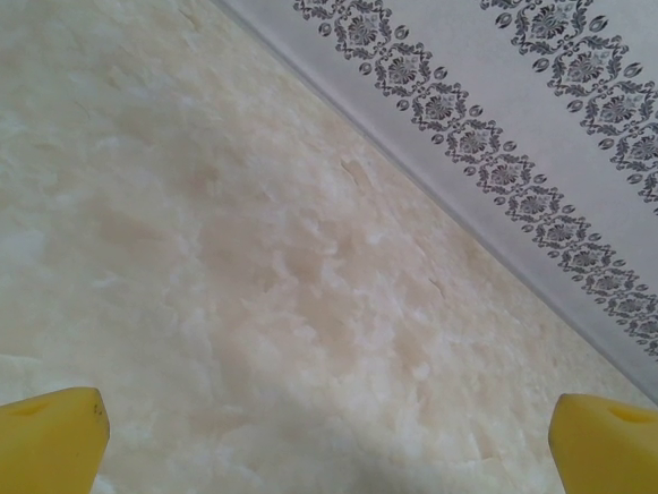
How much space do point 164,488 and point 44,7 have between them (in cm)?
35.0

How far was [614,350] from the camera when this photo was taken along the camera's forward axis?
721 millimetres

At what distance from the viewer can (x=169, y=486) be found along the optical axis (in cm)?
25.7

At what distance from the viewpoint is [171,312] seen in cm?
29.9

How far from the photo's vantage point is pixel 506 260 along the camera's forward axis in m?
0.62

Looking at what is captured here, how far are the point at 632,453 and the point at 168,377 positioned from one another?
0.871 feet

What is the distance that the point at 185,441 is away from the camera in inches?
10.74

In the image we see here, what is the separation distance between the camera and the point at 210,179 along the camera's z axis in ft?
1.19

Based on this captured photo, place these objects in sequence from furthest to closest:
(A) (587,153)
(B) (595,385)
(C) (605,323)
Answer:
(C) (605,323)
(B) (595,385)
(A) (587,153)

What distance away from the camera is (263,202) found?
38.7 cm

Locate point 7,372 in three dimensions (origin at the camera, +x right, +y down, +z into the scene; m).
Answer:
(-0.171, 0.066, 0.232)

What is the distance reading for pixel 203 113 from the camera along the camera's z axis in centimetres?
38.4

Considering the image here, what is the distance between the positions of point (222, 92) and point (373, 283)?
227 millimetres

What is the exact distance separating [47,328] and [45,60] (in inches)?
7.69

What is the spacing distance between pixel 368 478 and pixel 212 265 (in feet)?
0.67

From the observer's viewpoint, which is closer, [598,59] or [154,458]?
[154,458]

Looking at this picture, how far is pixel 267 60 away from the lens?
1.525 feet

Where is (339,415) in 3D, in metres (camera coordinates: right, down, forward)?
(0.008, 0.132, 0.349)

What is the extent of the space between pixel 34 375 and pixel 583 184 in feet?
1.84

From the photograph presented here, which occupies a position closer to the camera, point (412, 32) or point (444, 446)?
point (444, 446)

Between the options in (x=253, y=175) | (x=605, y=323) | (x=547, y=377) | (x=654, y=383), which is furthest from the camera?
(x=654, y=383)

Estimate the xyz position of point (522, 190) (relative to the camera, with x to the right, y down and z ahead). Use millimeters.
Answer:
(241, -70, 555)

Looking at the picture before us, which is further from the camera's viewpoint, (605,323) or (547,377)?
(605,323)
